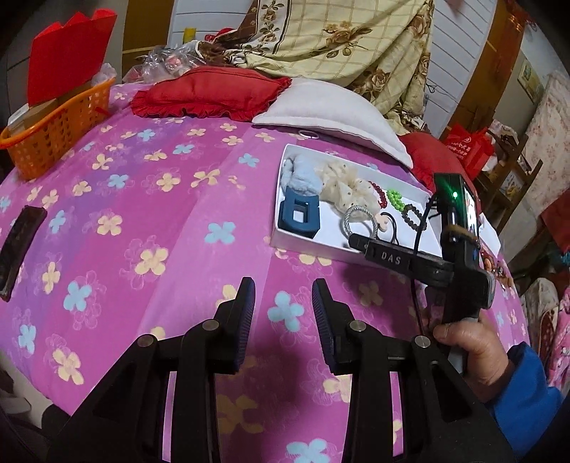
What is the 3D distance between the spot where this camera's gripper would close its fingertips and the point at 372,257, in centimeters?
10.2

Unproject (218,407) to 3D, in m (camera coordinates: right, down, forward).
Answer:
(-0.053, 0.148, 0.136)

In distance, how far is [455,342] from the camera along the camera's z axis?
13.0 cm

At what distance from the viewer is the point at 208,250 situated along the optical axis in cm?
23.4

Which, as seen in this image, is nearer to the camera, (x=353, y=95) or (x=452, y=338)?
(x=452, y=338)

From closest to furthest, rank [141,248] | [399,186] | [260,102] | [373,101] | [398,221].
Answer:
[141,248] → [398,221] → [399,186] → [260,102] → [373,101]

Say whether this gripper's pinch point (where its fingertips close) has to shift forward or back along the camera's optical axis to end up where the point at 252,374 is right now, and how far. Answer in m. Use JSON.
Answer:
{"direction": "forward", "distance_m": 0.033}

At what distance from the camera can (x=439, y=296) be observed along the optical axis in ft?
0.495

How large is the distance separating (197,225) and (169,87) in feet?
1.485

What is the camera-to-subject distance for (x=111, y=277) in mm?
179

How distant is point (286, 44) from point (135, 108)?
72.1 centimetres

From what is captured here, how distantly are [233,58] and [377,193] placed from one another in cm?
79.5

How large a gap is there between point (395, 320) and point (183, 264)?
0.847ft

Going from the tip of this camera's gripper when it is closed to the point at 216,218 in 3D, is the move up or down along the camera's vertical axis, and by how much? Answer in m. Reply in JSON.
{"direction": "up", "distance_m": 0.052}

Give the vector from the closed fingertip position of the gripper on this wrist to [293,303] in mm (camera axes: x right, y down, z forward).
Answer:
(12, 38, 89)

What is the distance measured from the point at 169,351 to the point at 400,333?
0.837 ft

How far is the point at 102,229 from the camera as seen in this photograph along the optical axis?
20.8cm

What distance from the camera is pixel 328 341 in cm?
7.4

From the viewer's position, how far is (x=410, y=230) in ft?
1.152

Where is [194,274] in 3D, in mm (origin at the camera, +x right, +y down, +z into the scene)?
(-91, 43, 212)

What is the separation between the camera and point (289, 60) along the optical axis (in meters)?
0.749

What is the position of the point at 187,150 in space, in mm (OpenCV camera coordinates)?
(-168, -145, 344)

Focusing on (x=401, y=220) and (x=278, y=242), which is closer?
(x=278, y=242)

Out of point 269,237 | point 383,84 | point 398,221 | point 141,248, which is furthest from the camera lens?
point 383,84

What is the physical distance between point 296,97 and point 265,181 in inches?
11.06

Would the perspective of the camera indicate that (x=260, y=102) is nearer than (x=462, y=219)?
No

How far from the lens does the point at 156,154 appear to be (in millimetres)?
319
